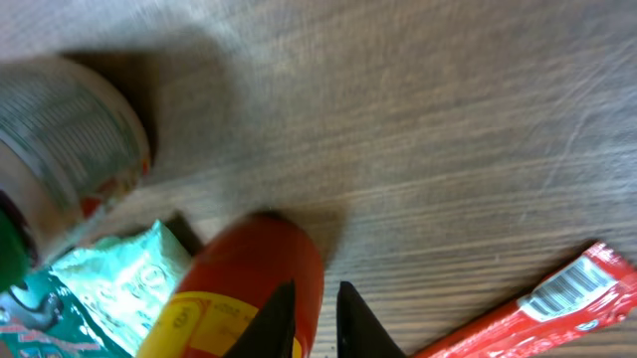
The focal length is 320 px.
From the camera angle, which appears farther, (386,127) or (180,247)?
(180,247)

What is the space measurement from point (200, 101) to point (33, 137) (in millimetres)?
54

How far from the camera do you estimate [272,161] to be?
13.5 cm

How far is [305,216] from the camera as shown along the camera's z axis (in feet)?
0.482

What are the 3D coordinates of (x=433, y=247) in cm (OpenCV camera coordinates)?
(5.1, 3.0, 14.0)

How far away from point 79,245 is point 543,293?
0.250 m

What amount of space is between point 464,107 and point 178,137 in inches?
4.48

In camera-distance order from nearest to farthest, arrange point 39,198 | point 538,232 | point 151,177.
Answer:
point 39,198, point 538,232, point 151,177

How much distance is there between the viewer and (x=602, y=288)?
0.122 meters

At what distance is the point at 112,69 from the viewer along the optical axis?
0.129 metres

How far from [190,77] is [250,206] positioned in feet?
0.201

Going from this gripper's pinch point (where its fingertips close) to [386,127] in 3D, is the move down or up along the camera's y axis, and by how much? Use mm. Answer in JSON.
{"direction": "up", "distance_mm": 53}

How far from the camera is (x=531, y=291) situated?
0.445 feet

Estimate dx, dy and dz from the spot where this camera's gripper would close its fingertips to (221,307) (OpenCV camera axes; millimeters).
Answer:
(-30, 7, 10)

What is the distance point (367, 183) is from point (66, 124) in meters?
0.106

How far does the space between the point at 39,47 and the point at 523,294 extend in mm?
232

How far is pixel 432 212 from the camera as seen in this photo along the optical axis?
130 millimetres

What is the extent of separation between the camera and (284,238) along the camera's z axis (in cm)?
13.8

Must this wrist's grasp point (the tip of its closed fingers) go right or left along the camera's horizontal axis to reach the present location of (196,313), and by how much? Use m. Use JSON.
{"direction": "left", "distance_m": 0.038}

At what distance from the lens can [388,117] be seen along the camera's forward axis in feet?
0.374

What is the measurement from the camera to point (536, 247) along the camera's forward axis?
12.8cm

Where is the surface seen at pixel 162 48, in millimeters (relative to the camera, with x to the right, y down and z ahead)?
(-57, -48, 120)

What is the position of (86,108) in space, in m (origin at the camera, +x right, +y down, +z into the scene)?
(-0.079, -0.024, 0.110)

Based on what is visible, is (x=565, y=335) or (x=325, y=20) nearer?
(x=325, y=20)

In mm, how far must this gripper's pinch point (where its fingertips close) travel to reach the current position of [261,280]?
28

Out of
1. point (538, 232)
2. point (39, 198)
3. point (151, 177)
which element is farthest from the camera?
point (151, 177)

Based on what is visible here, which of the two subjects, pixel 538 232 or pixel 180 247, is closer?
pixel 538 232
